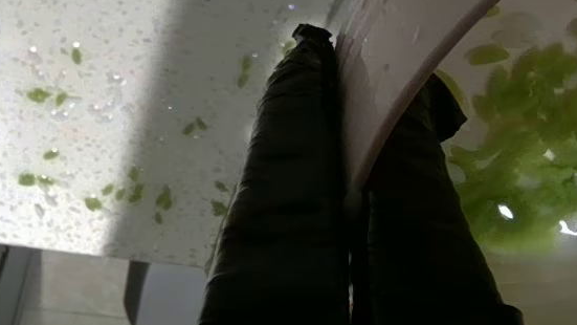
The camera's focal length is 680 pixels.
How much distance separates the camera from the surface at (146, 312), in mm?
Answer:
around 1298 millimeters
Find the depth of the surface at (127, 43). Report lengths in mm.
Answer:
around 332 millimeters
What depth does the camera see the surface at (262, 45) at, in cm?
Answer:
around 34.3 centimeters
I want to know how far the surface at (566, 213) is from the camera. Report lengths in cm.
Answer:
around 16.8 centimeters
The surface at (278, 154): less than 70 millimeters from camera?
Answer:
no
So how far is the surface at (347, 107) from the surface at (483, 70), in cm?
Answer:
around 5.6 centimeters
